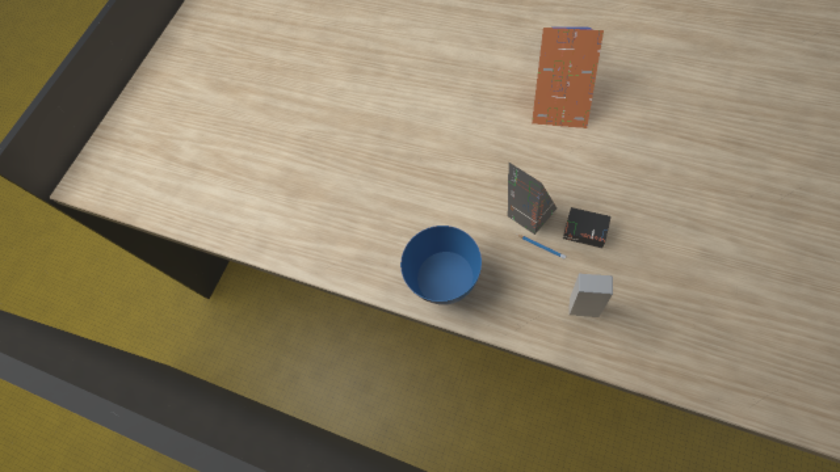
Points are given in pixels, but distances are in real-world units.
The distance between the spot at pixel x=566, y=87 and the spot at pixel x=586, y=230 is 30 centimetres.
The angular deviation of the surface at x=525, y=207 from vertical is 0°.
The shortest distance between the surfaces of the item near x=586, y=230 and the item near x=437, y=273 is 16 centimetres.
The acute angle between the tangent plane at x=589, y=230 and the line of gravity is 88°.
